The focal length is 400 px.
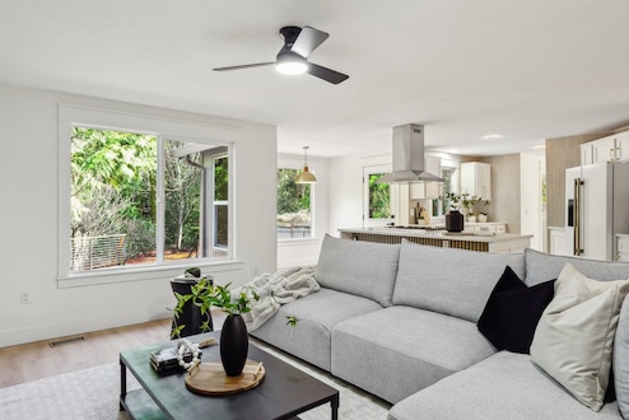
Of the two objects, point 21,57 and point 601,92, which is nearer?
point 21,57

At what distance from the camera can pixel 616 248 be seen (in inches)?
188

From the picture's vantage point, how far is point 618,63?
3184mm

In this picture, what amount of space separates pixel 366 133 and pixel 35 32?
4.39 metres

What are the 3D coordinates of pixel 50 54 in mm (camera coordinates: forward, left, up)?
(2874, 1926, 1135)

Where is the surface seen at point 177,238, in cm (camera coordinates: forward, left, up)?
(479, 167, -35)

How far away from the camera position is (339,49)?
2893 mm

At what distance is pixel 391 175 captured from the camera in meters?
5.64

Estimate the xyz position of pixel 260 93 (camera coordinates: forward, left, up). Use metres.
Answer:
(3.98, 0.54, 1.16)

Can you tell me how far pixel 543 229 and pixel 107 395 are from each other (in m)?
8.74

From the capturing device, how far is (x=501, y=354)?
2069 millimetres

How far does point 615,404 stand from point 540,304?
0.59 metres

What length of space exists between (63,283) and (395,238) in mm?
3830

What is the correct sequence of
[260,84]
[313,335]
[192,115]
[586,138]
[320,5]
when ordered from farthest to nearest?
[586,138] → [192,115] → [260,84] → [313,335] → [320,5]

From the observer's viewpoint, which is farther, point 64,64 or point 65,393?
point 64,64

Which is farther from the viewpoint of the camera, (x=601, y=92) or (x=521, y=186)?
(x=521, y=186)

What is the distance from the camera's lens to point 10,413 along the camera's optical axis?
2.30 meters

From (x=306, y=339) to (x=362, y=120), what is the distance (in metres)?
3.25

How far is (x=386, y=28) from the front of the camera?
257cm

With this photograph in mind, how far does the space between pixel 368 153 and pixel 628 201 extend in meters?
4.35

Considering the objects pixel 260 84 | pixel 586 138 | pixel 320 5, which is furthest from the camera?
pixel 586 138

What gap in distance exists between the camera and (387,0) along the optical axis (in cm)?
223

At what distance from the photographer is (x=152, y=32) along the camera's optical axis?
101 inches
